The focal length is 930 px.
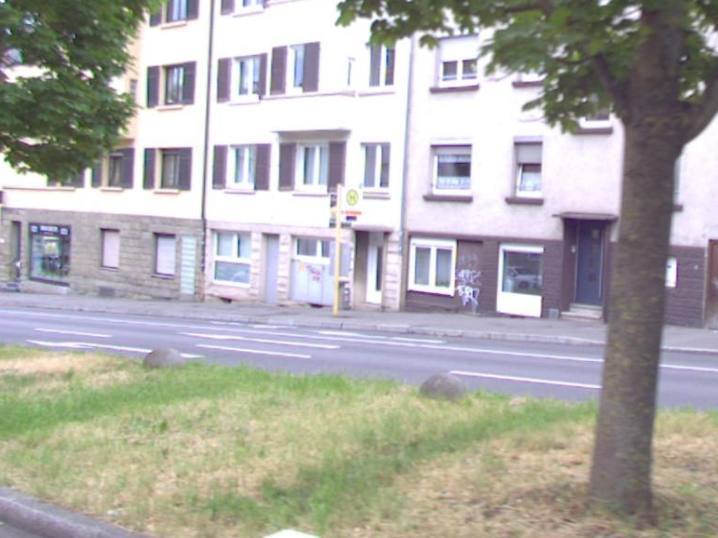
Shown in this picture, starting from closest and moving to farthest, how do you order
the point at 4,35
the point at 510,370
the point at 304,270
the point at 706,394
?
the point at 706,394 < the point at 4,35 < the point at 510,370 < the point at 304,270

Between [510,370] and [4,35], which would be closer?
[4,35]

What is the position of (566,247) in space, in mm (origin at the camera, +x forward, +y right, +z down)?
(22324, 5081, -512)

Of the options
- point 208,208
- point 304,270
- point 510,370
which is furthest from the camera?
point 208,208

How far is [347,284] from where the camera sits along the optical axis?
2839cm

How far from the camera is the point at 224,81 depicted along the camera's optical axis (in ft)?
109

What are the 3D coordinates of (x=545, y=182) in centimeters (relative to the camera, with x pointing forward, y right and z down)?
(2287, 467, -210)

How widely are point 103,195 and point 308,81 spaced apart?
13.5 m

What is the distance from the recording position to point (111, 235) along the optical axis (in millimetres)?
39175

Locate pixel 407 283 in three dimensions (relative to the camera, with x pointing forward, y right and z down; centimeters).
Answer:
(2659, 143, 38)

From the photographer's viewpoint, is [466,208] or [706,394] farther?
[466,208]

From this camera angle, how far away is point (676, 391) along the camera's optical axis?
34.4 feet

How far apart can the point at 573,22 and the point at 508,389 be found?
280 inches

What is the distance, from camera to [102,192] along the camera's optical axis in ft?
129

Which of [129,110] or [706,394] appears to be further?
[129,110]

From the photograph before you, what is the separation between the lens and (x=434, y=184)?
85.2 feet

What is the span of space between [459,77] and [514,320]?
673cm

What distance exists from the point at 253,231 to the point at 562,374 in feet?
68.0

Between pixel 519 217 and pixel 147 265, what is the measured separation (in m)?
17.8

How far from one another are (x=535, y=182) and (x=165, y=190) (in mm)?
17329

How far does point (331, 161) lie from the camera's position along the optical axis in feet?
95.2

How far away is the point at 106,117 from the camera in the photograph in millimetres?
10899

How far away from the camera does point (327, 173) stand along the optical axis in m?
30.0
